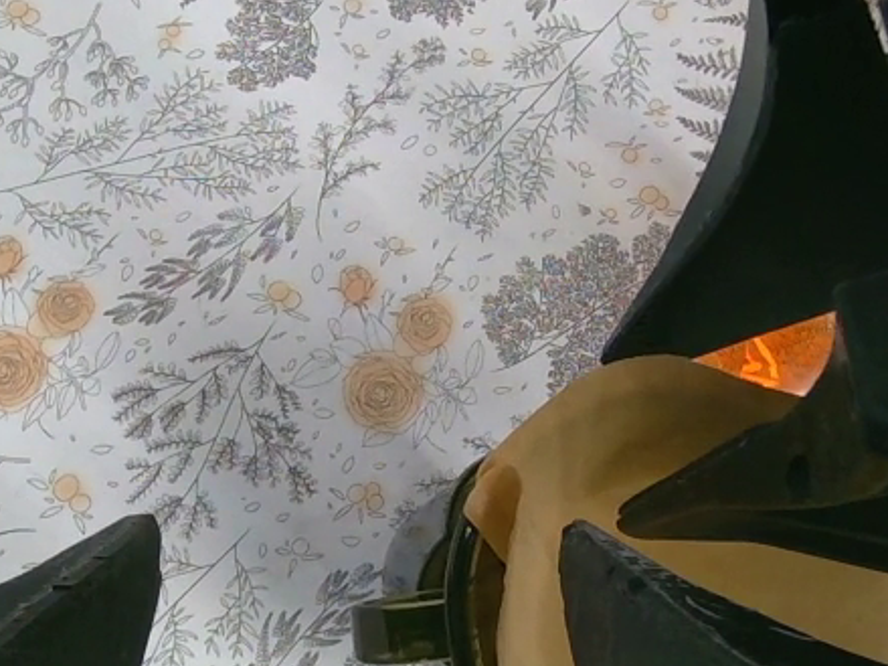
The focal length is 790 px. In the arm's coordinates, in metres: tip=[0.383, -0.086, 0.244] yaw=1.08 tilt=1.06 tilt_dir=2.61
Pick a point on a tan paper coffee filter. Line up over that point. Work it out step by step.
Tan paper coffee filter: at (634, 420)
Spot straight below the gripper: (327, 569)
Gap right in the picture ≈ 0.061 m
Gap up in the picture ≈ 0.027 m
Picture right, in the arm's axes = (cos(yaw), sin(yaw)) = (cos(1.08), sin(1.08)) = (0.471, 0.882)
Picture up, in the arm's axes = (-sin(yaw), cos(yaw)) = (-0.882, 0.471)
Move = gap right * picture right + gap up * picture up = 0.061 * (0.471, 0.882) + 0.027 * (-0.882, 0.471) = (0.005, 0.067) m
Goal = tip + move = (0.383, -0.086) + (0.005, 0.067) = (0.388, -0.019) m
Distance to move = sqrt(0.005^2 + 0.067^2) = 0.067 m
Lined up to begin with (within 0.02 m)? 0.067 >= 0.02, so no
